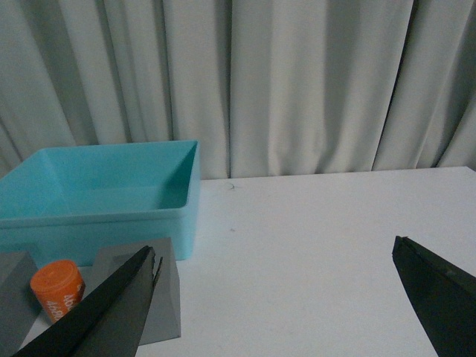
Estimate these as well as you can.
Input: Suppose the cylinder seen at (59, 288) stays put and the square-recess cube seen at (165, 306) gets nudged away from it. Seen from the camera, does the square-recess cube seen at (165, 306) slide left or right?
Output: right
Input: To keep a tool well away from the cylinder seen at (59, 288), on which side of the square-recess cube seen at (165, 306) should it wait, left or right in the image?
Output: right
